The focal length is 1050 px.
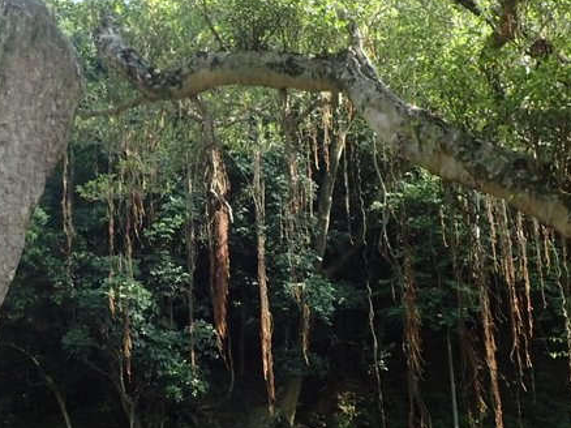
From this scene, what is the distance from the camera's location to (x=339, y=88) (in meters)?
7.92

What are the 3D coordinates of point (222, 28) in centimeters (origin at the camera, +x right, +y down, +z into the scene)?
(-56, -161, 936)

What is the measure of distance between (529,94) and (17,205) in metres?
3.91

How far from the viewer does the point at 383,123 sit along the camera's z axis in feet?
24.1

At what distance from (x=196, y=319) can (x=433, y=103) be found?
17229 mm

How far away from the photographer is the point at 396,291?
23282 mm

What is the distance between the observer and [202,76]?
8772 millimetres

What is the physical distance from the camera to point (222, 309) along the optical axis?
1343 centimetres

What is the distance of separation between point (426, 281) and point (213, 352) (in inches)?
212

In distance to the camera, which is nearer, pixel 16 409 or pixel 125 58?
pixel 125 58

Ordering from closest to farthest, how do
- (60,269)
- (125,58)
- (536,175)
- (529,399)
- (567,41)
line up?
(536,175) → (567,41) → (125,58) → (60,269) → (529,399)

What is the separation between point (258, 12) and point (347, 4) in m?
0.78

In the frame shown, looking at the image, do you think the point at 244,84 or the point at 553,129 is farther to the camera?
the point at 244,84

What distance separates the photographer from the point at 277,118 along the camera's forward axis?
1236cm

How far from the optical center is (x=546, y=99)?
6786 millimetres

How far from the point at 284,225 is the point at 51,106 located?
12.7m

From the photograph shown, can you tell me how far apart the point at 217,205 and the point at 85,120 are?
1.75 m

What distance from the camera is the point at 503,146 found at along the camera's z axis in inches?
278

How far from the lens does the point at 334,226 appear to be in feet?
87.1

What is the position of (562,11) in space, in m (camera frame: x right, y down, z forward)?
(2.06, -1.49, 8.14)

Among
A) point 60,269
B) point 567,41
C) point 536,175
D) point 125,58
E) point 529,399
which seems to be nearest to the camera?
point 536,175

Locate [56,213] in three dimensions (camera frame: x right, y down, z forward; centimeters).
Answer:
(-532, -2, 2436)

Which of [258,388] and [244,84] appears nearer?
[244,84]
